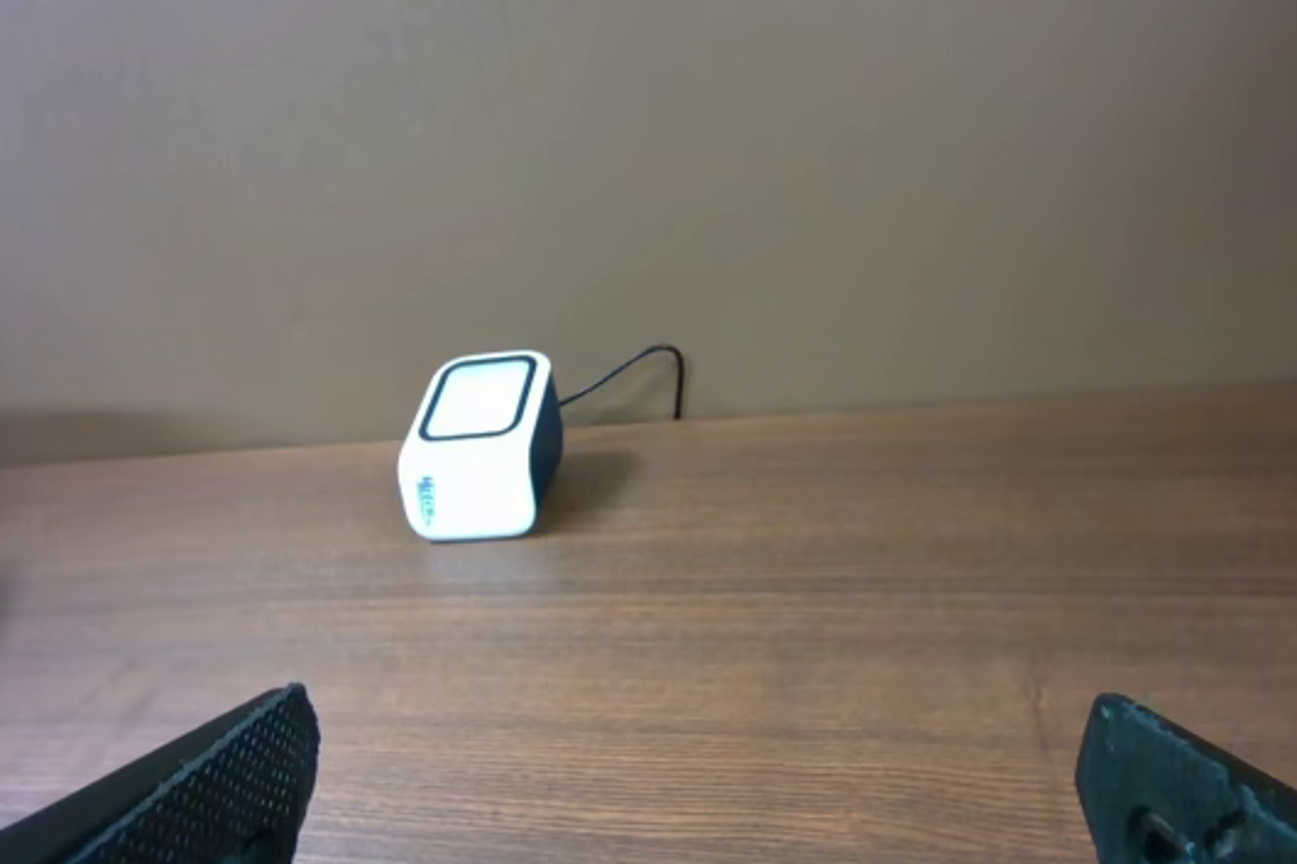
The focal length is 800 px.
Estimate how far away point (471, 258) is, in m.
0.62
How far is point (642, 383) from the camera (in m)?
0.65
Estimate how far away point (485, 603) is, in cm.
45.1
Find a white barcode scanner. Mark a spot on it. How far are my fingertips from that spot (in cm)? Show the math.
Where the fingertips would meet: pixel (695, 729), depth ≈ 9.5 cm
White barcode scanner: pixel (485, 441), depth ≈ 50.4 cm
Ahead = object depth - fingertip depth = 50.4 - 9.5 = 40.9 cm
Right of the fingertips ≈ -13.4 cm
Down from the fingertips ≈ -3.2 cm
Distance = √(ahead² + right² + down²) = √(40.9² + (-13.4)² + (-3.2)²) = 43.2 cm
